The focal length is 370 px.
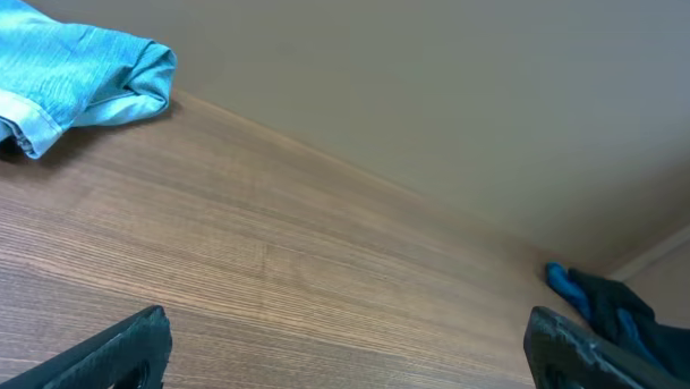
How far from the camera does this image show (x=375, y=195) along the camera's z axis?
0.61 meters

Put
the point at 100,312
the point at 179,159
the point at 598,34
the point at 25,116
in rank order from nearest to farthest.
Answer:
the point at 100,312 < the point at 25,116 < the point at 179,159 < the point at 598,34

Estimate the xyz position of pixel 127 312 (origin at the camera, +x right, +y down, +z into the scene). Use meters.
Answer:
(-0.149, 0.081, 0.251)

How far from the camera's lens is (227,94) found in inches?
22.08

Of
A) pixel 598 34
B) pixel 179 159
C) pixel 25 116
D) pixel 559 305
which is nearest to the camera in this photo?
pixel 25 116

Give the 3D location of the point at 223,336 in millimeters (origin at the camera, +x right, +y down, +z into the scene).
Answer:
(-91, 106, 275)

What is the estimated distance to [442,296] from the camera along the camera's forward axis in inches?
18.77

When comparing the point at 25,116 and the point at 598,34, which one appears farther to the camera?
the point at 598,34

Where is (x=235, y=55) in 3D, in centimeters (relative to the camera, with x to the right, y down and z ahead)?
(-15.7, -19.9, 52.7)

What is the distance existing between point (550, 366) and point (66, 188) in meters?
0.36

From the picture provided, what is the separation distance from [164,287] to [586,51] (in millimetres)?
670

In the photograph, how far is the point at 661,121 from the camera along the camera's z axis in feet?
2.22

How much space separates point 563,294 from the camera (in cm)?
69.6

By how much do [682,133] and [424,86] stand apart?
0.55 metres

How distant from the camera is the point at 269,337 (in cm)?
29.5

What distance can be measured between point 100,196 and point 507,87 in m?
0.59

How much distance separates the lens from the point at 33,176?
0.30 metres

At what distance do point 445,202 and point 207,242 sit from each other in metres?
0.52

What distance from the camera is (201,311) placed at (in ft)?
0.93

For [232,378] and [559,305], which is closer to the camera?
[232,378]

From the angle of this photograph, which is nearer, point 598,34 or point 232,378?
point 232,378

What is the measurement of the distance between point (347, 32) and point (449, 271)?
377 mm

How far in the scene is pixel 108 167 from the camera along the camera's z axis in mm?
348
